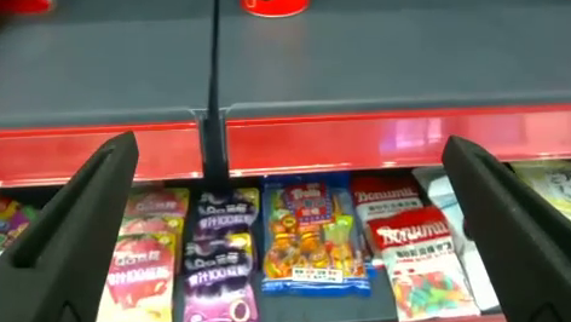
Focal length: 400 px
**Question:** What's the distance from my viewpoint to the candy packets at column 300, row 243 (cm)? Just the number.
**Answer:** 62.9

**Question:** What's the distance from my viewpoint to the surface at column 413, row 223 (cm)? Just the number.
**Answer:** 65.4

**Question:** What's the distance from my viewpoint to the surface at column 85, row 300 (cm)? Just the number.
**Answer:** 8.3

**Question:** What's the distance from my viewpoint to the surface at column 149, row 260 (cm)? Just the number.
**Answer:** 59.6

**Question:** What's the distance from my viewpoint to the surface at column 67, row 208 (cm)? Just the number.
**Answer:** 8.8

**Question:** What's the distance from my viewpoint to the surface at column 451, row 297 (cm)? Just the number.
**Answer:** 60.4

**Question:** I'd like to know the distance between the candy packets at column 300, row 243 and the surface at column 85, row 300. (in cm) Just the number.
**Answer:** 55.9

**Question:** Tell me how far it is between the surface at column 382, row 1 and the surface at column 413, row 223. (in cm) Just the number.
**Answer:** 38.4

